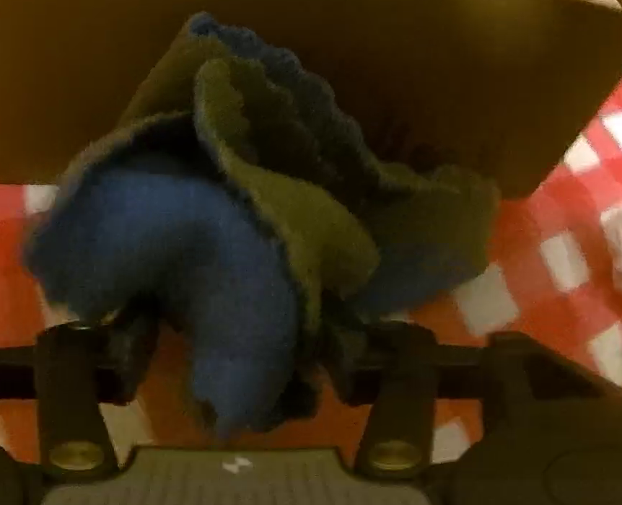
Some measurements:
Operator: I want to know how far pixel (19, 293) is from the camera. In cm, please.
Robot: 19.1 cm
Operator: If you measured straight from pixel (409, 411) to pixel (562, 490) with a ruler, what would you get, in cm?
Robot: 2.7 cm
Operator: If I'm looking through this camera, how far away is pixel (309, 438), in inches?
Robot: 7.5 in
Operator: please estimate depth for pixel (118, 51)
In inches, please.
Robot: 6.0 in
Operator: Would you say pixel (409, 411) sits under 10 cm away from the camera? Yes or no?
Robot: yes
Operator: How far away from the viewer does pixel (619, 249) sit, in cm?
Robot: 22.3 cm
